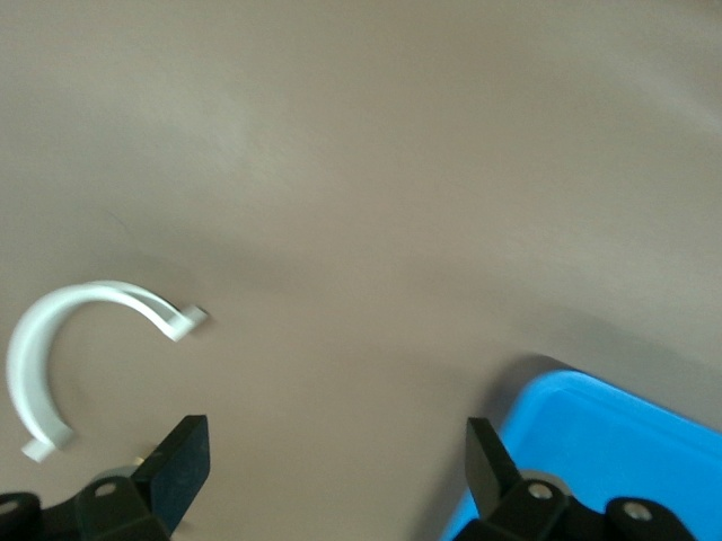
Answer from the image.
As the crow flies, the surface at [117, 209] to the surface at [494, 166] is 31 cm.
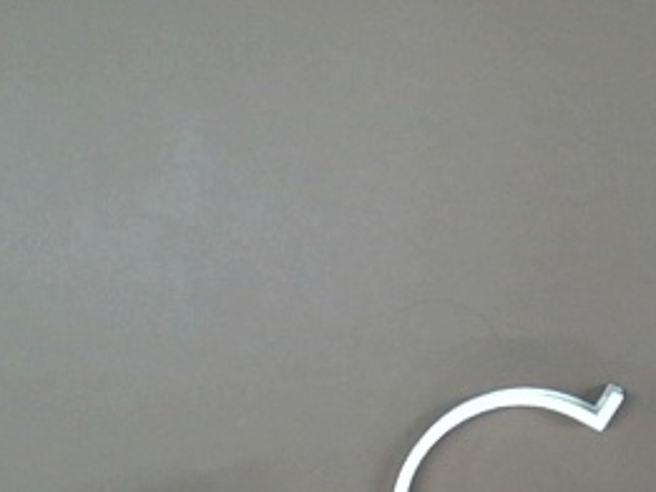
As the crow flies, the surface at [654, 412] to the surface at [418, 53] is 26 cm.
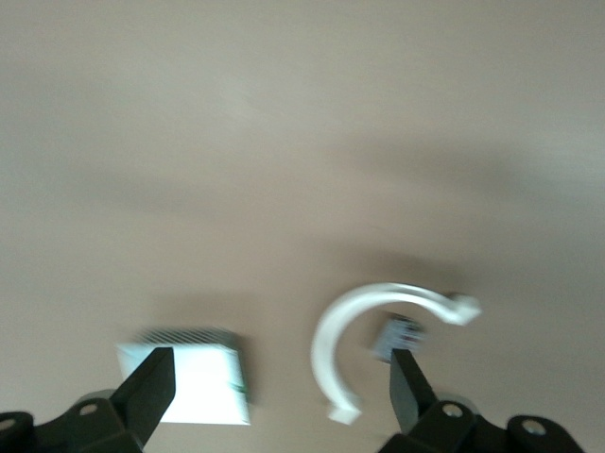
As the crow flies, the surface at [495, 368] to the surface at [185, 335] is 34 cm.
